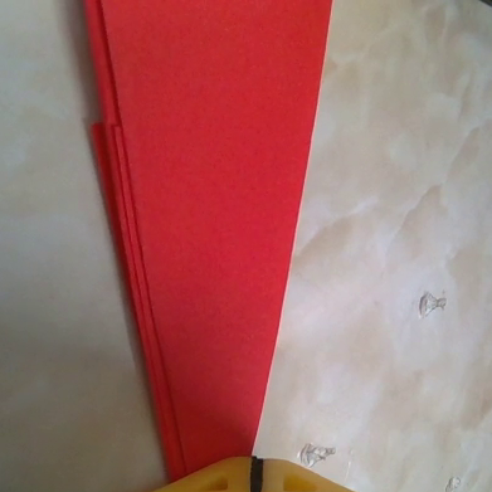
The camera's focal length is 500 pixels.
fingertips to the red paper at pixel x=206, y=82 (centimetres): 7.1
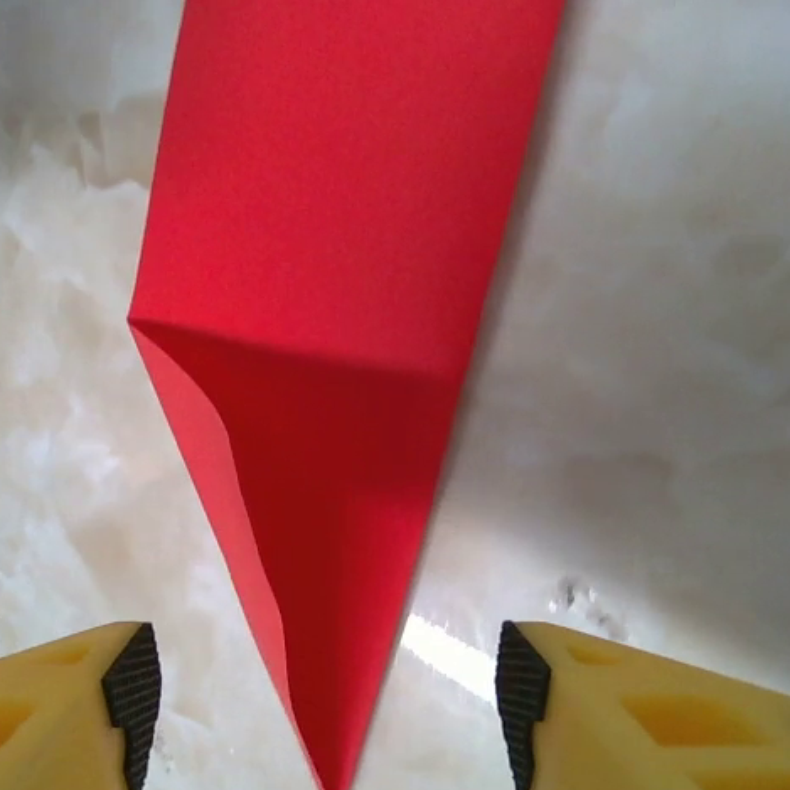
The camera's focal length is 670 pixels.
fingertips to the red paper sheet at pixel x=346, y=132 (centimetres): 10.9
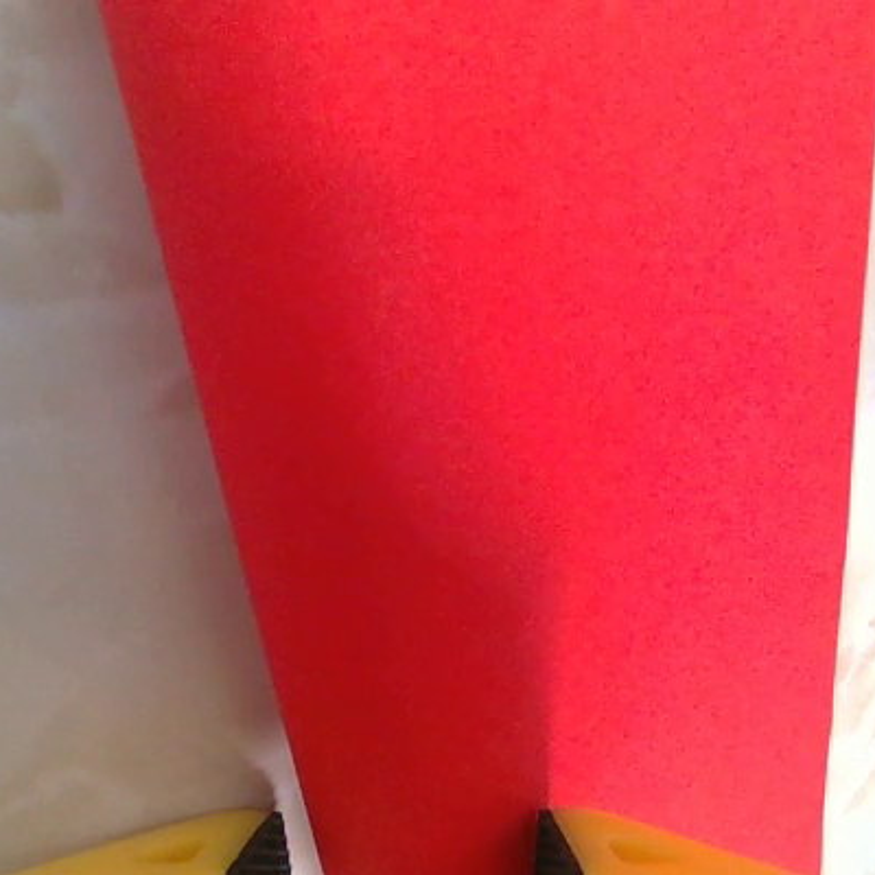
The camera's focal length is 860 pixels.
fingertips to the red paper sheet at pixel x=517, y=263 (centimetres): 6.2
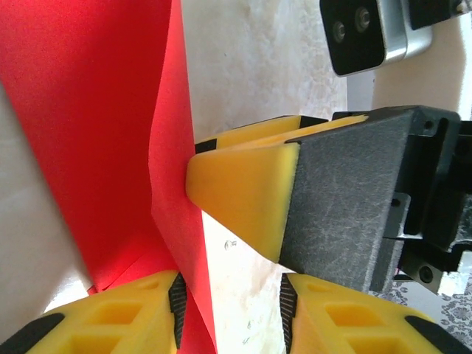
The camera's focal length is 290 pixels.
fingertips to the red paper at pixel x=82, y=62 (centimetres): 8.8
